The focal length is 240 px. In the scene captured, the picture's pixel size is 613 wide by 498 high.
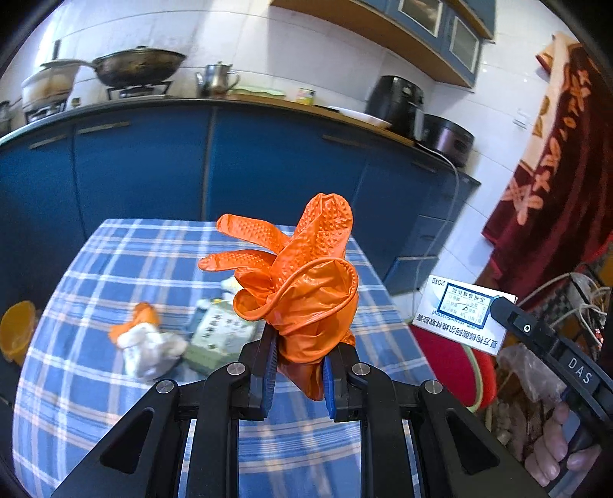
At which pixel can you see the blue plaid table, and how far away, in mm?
[115, 261], 293 mm

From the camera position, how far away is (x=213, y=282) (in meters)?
0.320

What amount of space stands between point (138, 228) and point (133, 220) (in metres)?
0.037

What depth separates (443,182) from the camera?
0.871 meters

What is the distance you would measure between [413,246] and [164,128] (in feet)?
3.645

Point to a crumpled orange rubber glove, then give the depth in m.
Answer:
(307, 284), 0.092 m

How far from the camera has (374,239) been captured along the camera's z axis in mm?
925

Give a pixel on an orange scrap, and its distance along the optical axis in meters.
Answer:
[145, 314], 0.217 meters

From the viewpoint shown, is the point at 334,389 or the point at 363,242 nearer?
the point at 334,389

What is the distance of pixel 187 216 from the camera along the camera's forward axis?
58.5 centimetres

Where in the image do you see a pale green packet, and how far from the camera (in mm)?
(222, 337), 225 mm

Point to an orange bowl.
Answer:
(17, 330)

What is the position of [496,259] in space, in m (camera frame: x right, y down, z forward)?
(0.725, -0.010, 0.658)

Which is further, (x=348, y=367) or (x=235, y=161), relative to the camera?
(x=235, y=161)

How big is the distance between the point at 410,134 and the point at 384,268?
628 mm

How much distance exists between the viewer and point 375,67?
35.02 inches

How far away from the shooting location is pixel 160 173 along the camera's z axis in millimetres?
482

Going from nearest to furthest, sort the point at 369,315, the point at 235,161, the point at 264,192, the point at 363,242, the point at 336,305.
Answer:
the point at 336,305 < the point at 369,315 < the point at 235,161 < the point at 264,192 < the point at 363,242

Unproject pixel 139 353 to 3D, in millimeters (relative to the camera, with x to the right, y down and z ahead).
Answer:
(-128, 72, 145)

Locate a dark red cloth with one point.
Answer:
[556, 172]

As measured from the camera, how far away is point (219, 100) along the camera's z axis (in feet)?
1.380

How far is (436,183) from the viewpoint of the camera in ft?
2.825

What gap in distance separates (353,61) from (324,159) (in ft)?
2.514
